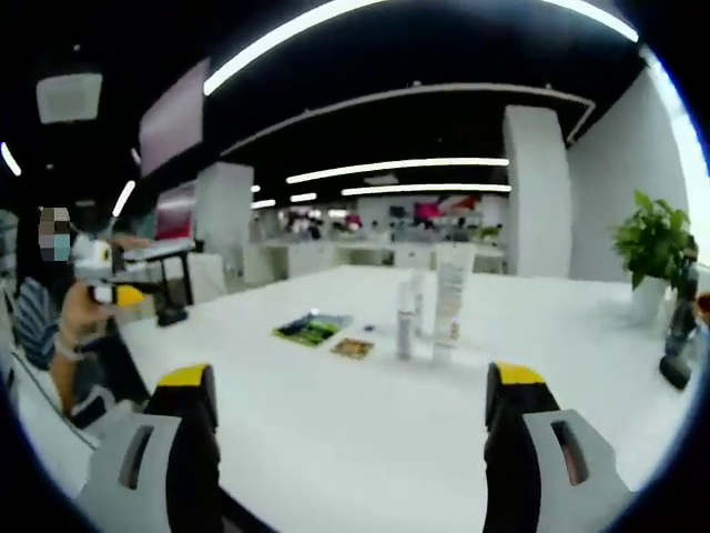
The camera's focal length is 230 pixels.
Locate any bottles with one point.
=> (448,302)
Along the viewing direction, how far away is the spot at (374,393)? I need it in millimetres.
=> That's 274 millimetres.
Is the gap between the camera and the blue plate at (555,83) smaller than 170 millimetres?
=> This image doesn't seem to have a blue plate in it.
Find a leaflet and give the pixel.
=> (313,329)
